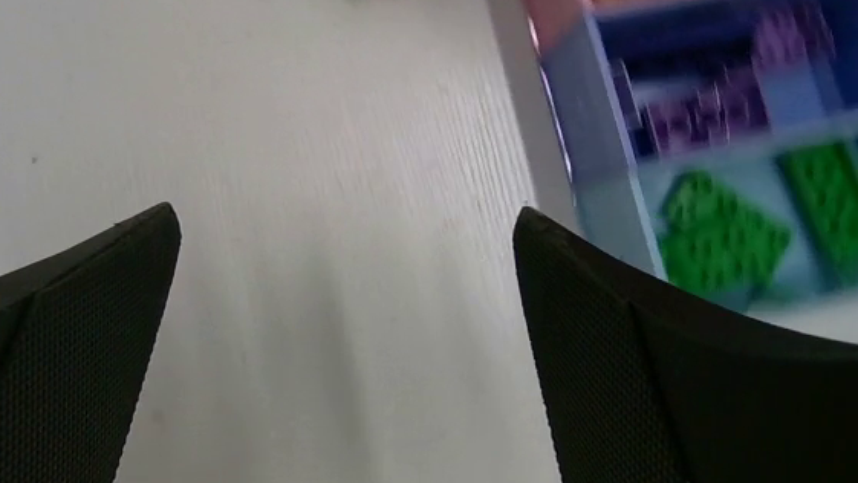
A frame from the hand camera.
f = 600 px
Going by the picture, should the green brick seen at (819, 171) be shifted left or right to make it more off-centre?
Options: left | right
Answer: right
Which way, right or left, is the correct direction to pan the camera to centre the green brick seen at (819, 171)?
Options: right | left
Answer: right
